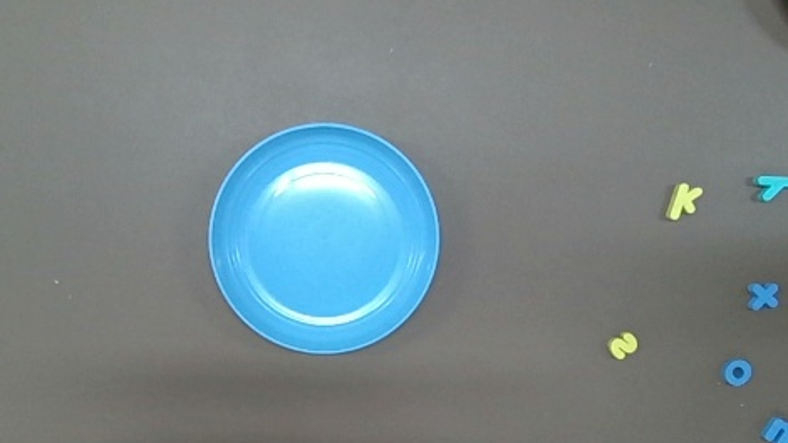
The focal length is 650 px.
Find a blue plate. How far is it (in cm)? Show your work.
Pixel: (324, 240)
Opposite edges: (208, 239), (440, 239)
Size in the image = 440 - 208 = 232 px
True size: about 19.9 cm
Distance = focal length * true size / size in the image = 650 * 19.9 / 232 = 55.8 cm
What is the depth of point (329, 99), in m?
0.57
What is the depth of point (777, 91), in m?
0.58
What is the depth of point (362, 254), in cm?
57.6
